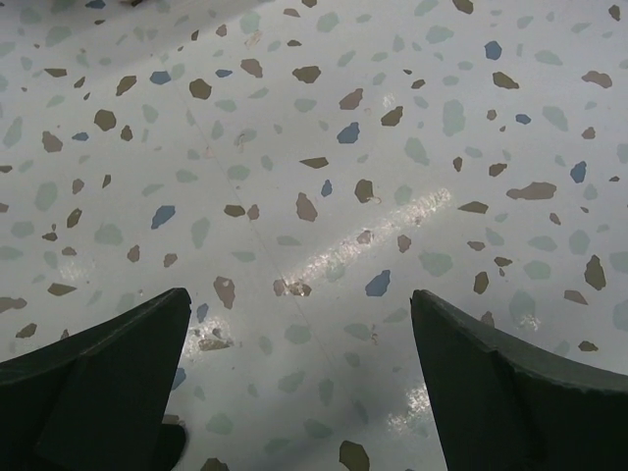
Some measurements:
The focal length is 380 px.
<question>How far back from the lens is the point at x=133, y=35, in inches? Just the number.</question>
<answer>11.4</answer>
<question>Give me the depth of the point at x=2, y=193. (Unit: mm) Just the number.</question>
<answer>260</answer>
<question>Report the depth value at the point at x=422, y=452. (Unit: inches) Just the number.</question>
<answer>8.1</answer>
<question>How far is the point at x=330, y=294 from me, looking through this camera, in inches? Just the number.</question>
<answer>9.1</answer>
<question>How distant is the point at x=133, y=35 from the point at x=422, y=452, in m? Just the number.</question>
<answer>0.346</answer>
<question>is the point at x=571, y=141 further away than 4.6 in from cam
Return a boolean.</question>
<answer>True</answer>
